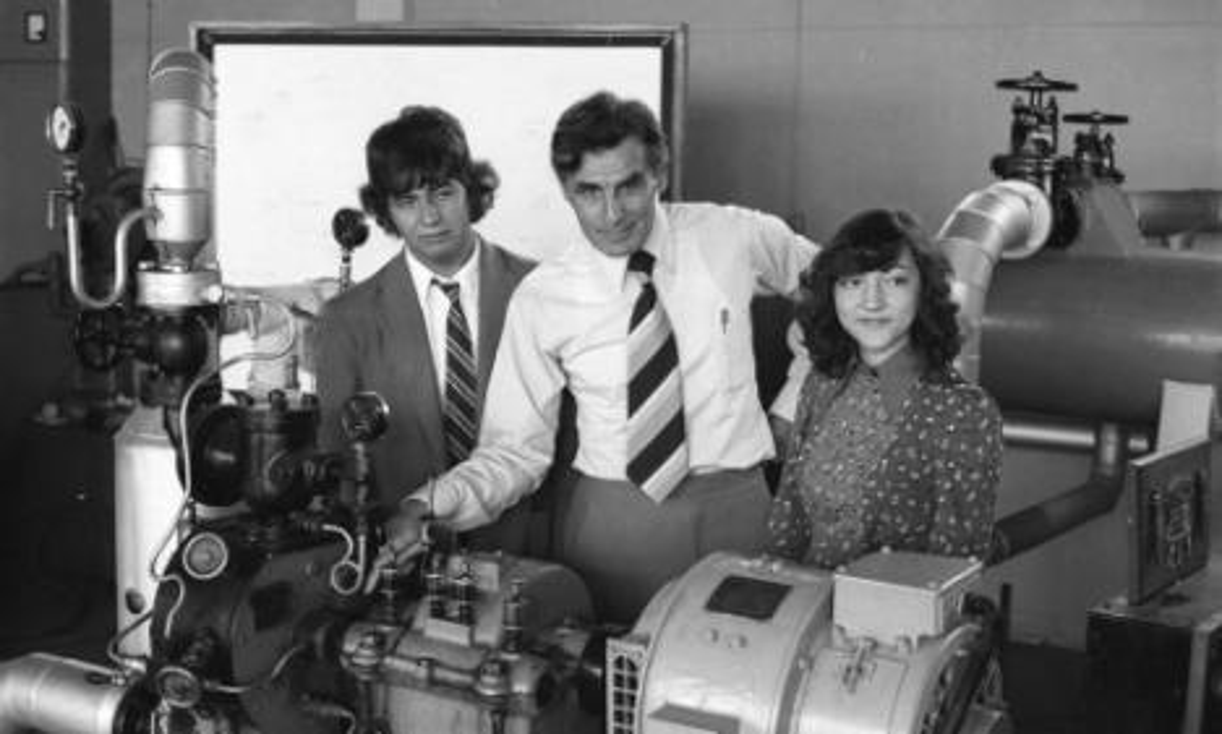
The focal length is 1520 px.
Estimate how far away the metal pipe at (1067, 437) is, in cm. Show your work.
Opposite edges: (1003, 431), (1151, 445)
Actual size ≈ 35.4 cm
Apparent size = √((1151 − 1003)² + (445 − 431)²) = 149 px
Distance = focal length × actual size / apparent size = 1520 × 35.4 / 149 = 361.1 cm
